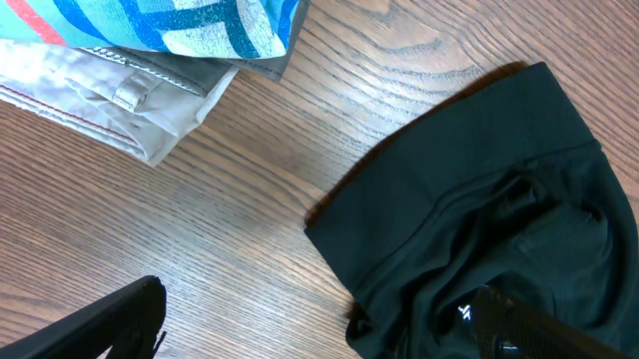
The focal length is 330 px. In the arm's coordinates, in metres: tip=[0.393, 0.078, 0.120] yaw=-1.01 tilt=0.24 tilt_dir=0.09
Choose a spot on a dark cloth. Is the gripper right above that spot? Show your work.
Dark cloth: at (484, 203)
Where the gripper would land: (298, 185)
Gap right in the image ≈ 0.124 m
Gap up in the image ≈ -0.011 m
Image right, in the arm's axes = (cos(yaw), sin(yaw)) = (cos(-1.01), sin(-1.01)) = (0.532, -0.847)
Image up, in the arm's axes = (-sin(yaw), cos(yaw)) = (0.847, 0.532)
Move = gap right · image right + gap up · image up = 0.124 · (0.532, -0.847) + (-0.011) · (0.847, 0.532) = (0.057, -0.111) m
Target = tip + move = (0.393, 0.078) + (0.057, -0.111) = (0.450, -0.033) m
Distance to move = √(0.057² + (-0.111)²) = 0.125 m
Lined up (within 0.02 m)? 0.125 ≥ 0.02, so no
